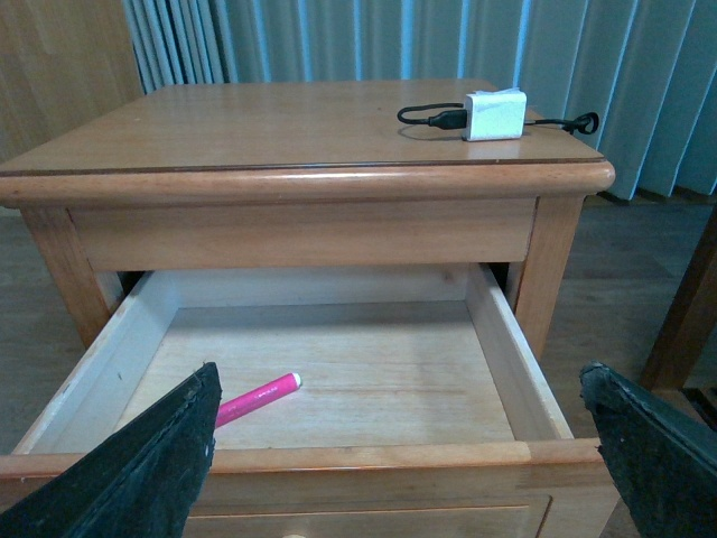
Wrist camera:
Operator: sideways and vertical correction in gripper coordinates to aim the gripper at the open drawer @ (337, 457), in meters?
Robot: left: 0.019 m; down: 0.127 m
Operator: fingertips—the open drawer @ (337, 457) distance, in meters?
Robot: 0.149 m
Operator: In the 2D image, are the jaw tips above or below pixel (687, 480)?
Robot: above
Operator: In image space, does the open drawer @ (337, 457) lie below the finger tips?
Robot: yes
